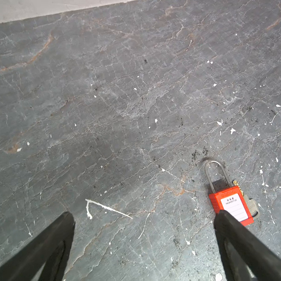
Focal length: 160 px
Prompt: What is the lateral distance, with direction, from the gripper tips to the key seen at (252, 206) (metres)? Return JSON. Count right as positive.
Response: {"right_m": 0.158}

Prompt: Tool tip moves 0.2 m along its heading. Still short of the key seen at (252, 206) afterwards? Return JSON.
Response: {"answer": false}

